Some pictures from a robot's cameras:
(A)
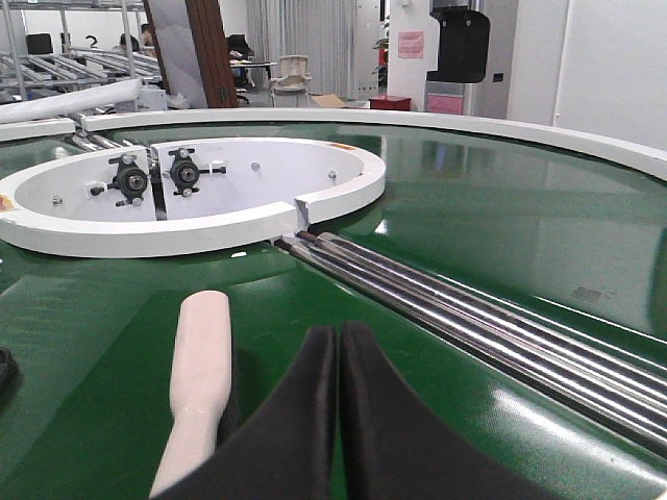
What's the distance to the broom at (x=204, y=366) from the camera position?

0.321 m

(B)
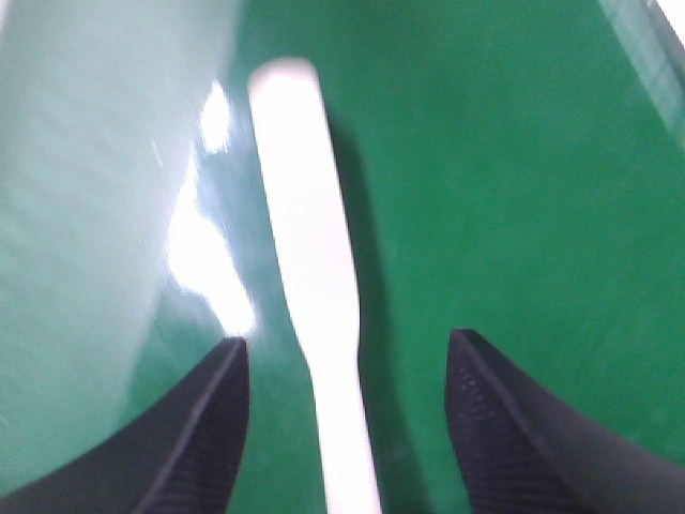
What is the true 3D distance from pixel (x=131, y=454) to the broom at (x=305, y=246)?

0.197 m

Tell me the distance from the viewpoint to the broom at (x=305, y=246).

0.268 m

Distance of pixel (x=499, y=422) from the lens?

0.087 m

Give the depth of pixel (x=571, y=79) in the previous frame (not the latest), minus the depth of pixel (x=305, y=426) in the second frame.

2.957 m

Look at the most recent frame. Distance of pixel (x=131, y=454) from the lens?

0.073 m

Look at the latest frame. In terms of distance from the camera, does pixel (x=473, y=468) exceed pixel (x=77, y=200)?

No

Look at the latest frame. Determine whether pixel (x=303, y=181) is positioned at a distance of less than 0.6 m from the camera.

Yes

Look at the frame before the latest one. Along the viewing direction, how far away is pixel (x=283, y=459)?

0.067 m

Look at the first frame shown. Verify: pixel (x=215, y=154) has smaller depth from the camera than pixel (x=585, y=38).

Yes

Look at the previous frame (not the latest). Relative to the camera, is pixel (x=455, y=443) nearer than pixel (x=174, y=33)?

Yes

